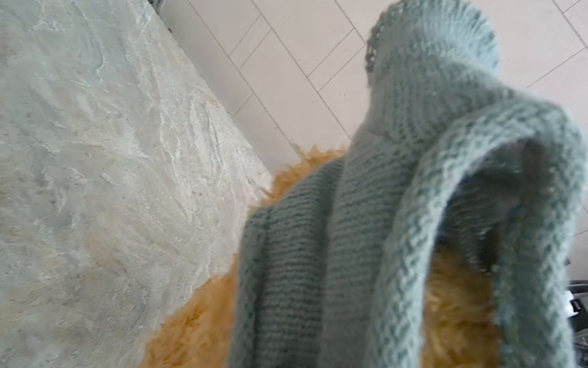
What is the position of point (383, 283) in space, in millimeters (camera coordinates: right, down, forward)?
(17, 18, 67)

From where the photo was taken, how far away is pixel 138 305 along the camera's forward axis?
0.44m

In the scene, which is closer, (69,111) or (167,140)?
(69,111)

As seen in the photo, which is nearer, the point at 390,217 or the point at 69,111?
the point at 390,217

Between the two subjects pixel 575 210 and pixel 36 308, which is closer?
pixel 575 210

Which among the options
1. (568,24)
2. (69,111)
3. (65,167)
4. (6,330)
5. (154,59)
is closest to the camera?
(6,330)

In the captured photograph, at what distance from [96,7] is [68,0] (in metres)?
0.05

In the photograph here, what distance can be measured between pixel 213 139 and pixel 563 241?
674mm

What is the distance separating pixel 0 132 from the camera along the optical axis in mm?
431

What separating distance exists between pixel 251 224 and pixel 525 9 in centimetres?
65.1

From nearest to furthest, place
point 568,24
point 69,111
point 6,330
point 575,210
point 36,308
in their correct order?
1. point 575,210
2. point 6,330
3. point 36,308
4. point 69,111
5. point 568,24

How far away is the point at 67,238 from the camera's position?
16.63 inches

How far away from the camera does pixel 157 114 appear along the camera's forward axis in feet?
2.07

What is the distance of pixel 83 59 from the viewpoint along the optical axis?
577mm

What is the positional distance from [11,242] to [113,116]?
0.24m

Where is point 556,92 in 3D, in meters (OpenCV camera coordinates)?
(0.429, -0.139, 0.572)

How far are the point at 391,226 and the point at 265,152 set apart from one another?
78.6 centimetres

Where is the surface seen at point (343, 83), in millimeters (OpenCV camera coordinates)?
(101, -190, 718)

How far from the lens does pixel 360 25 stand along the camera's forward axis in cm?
67.1

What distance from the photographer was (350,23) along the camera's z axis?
0.68 metres

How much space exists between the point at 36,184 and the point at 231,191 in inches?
11.99

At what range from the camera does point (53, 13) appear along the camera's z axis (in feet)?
1.90

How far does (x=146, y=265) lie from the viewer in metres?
0.47
